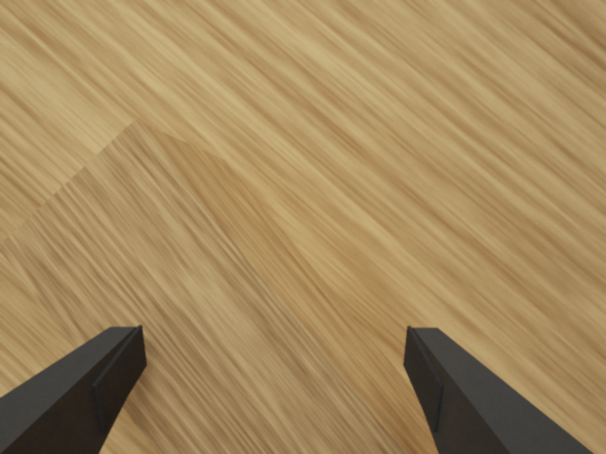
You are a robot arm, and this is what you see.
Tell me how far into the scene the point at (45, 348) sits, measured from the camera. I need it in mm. 195 mm
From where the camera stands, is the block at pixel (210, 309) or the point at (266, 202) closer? The block at pixel (210, 309)
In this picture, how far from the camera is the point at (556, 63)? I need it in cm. 16.4 cm
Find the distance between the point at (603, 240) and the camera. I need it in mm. 165 mm
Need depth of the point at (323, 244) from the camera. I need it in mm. 178 mm
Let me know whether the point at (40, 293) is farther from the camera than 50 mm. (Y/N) Y
